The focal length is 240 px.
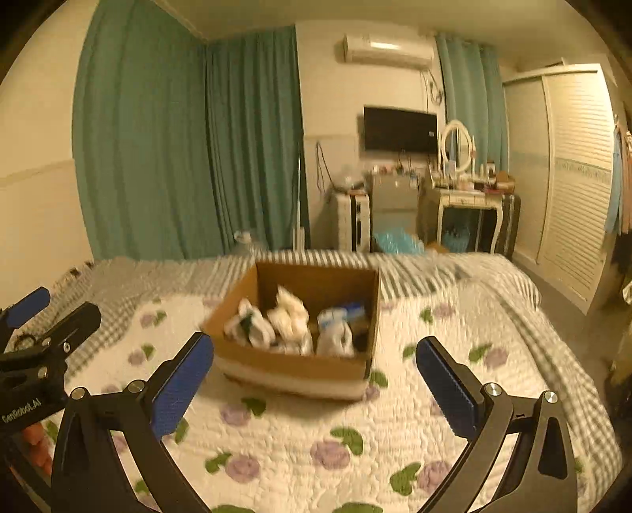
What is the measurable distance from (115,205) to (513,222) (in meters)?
3.122

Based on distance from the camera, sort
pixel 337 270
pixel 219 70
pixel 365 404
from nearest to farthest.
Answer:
1. pixel 365 404
2. pixel 337 270
3. pixel 219 70

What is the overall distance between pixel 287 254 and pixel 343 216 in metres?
1.289

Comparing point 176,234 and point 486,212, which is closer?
point 176,234

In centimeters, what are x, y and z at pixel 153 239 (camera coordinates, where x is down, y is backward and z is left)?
(-16.0, -129.2, 102.2)

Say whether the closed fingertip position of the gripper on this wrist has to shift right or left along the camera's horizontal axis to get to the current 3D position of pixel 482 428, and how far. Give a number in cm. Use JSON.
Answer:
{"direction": "right", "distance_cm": 4.9}

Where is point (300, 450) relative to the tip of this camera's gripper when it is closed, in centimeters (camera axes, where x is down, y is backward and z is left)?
(18.4, -9.9, 1.9)

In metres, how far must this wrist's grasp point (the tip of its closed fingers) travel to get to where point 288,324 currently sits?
0.210

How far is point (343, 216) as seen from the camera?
1872 millimetres

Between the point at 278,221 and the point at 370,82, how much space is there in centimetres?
166.4

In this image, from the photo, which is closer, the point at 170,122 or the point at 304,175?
the point at 170,122

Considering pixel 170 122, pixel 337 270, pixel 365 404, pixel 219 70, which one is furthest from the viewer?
pixel 219 70

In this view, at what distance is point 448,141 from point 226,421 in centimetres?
259.0

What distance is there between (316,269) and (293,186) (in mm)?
1990

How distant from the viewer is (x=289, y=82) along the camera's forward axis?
182.5 centimetres

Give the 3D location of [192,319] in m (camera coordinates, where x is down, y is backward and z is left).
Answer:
(0.112, -0.448, 0.252)

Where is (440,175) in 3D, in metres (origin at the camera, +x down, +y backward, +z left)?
(-0.835, -1.941, -1.158)

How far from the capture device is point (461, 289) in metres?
0.436

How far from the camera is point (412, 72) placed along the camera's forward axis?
1.691 meters

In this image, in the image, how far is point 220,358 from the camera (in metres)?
0.293

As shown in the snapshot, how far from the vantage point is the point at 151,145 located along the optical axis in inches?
45.75

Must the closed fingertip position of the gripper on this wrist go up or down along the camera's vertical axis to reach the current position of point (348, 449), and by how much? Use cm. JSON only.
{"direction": "down", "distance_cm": 18.3}

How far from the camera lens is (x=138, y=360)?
1.131 ft

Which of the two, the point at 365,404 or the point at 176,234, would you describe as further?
the point at 176,234

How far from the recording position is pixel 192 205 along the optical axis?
1.785m

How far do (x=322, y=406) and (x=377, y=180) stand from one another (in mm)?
1797

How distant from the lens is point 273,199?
2.266 m
